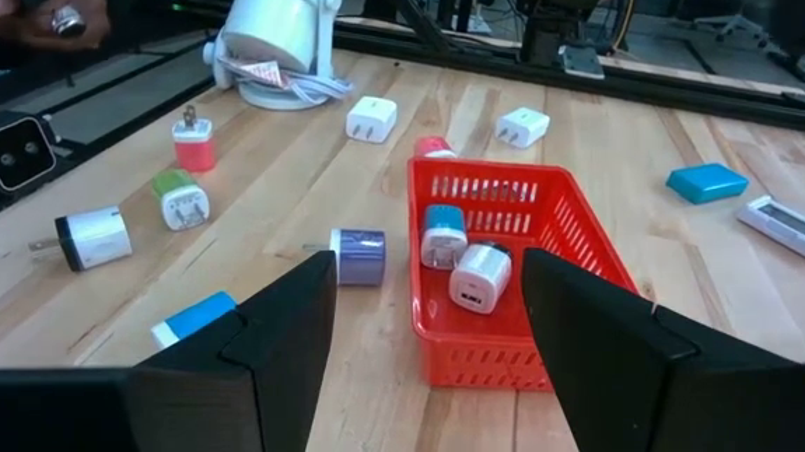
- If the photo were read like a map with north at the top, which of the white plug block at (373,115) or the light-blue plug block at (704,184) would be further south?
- The light-blue plug block
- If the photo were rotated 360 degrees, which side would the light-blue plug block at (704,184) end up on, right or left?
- Right
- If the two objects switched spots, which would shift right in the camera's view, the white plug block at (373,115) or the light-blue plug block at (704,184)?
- The white plug block
